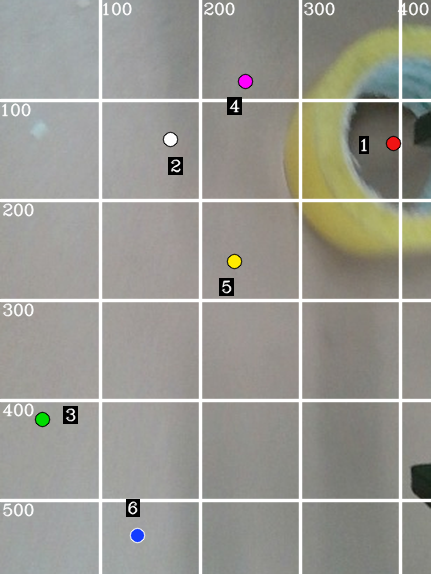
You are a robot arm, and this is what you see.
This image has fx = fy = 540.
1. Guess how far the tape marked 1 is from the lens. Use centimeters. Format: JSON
{"estimate_cm": 29.7}
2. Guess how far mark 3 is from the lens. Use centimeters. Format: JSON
{"estimate_cm": 27.1}
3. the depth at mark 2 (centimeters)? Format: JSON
{"estimate_cm": 28.0}
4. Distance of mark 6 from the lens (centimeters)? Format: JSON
{"estimate_cm": 27.8}
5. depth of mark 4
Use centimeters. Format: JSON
{"estimate_cm": 28.6}
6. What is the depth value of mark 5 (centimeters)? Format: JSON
{"estimate_cm": 28.5}
